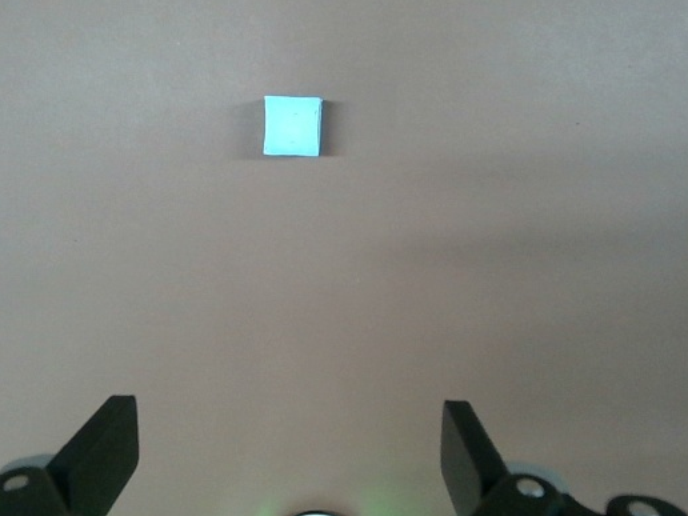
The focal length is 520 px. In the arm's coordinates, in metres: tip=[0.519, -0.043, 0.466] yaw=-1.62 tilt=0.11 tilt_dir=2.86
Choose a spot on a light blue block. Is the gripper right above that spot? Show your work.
Light blue block: pixel (294, 116)
Spot straight below the gripper: (323, 213)
Gap right in the picture ≈ -0.028 m
Gap up in the picture ≈ 0.112 m
Picture right, in the arm's axes = (cos(yaw), sin(yaw)) = (cos(-1.62), sin(-1.62)) = (-0.049, -0.999)
Picture up, in the arm's axes = (-sin(yaw), cos(yaw)) = (0.999, -0.049)
Move = gap right · picture right + gap up · picture up = -0.028 · (-0.049, -0.999) + 0.112 · (0.999, -0.049) = (0.113, 0.022) m
Target = tip + move = (0.519, -0.043) + (0.113, 0.022) = (0.632, -0.021) m
Length of the move = √(0.113² + 0.022²) = 0.115 m
Lined up (within 0.02 m)? 0.115 ≥ 0.02, so no
